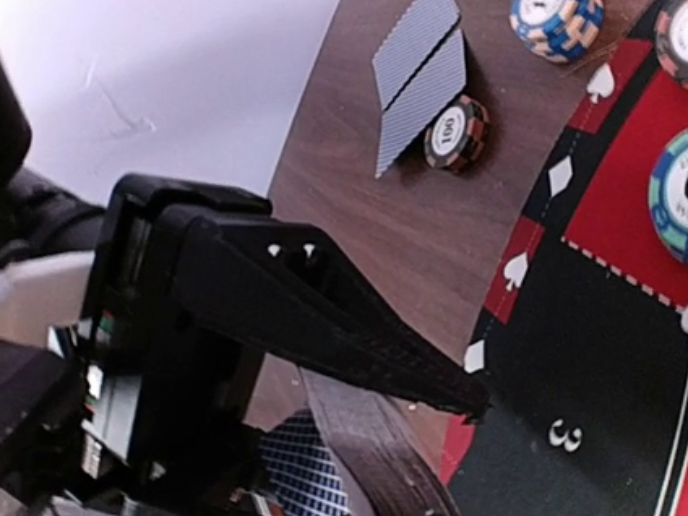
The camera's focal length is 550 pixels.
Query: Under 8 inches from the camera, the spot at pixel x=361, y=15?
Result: No
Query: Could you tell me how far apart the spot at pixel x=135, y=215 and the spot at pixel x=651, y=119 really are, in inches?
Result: 6.7
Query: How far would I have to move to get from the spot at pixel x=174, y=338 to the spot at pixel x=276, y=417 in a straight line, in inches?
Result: 11.1
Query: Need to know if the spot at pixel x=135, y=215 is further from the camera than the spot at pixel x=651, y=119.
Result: No
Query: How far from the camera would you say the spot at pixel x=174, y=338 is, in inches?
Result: 5.4
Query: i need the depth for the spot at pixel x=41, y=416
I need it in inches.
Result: 3.5
